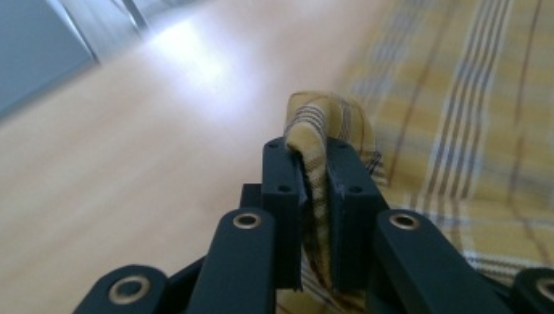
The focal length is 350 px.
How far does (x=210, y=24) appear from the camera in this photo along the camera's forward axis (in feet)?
1.039

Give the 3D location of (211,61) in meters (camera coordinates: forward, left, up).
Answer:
(0.279, 0.053, 0.077)

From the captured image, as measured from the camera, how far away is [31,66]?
1366 millimetres

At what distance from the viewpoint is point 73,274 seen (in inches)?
7.54

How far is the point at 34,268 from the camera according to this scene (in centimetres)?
20.1

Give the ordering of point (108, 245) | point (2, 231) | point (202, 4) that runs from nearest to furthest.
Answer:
1. point (108, 245)
2. point (2, 231)
3. point (202, 4)

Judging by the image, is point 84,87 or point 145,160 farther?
point 84,87

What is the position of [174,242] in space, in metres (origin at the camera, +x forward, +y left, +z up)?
(0.187, 0.054, -0.045)

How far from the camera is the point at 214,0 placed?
34.4 centimetres

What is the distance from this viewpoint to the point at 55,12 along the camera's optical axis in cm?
131.9

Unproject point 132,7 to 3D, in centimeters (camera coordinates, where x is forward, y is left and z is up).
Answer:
(154.3, 65.0, 67.6)

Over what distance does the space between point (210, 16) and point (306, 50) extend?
0.124 meters

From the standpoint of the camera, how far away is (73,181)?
0.237m

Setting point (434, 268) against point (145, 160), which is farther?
point (145, 160)

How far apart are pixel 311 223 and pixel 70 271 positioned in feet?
0.561

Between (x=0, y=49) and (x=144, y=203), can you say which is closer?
(x=144, y=203)

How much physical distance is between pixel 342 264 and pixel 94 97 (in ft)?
0.948

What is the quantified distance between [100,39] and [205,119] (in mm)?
1759

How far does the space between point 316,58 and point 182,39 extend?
0.451 feet

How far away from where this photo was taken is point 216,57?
0.281 metres

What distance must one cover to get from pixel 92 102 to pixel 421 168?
26.6 centimetres

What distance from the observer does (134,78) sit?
0.975 ft

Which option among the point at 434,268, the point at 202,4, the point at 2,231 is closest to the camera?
the point at 434,268
